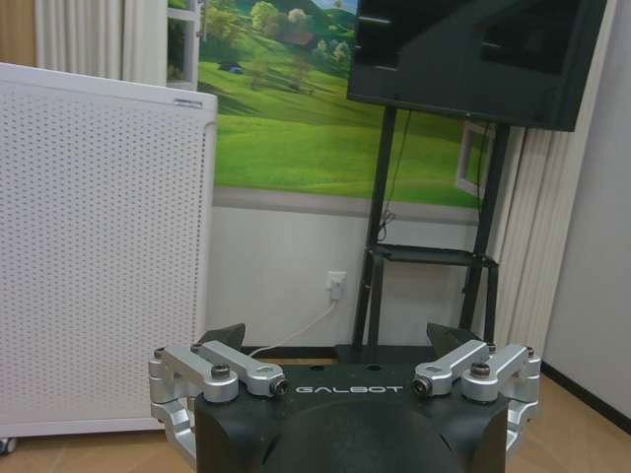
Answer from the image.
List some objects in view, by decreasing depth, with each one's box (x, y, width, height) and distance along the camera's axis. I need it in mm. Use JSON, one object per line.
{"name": "black TV stand", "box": [336, 105, 174, 258], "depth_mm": 1827}
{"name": "beige curtain", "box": [492, 0, 125, 353], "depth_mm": 1789}
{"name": "white wall socket", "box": [325, 271, 22, 19], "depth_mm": 1787}
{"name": "white power plug", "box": [326, 271, 21, 30], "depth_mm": 1778}
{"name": "black flat screen television", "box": [348, 0, 258, 131], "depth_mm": 1472}
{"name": "beige curtain", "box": [35, 0, 132, 86], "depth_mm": 1273}
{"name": "white perforated metal cabinet", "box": [0, 64, 216, 373], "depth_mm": 1009}

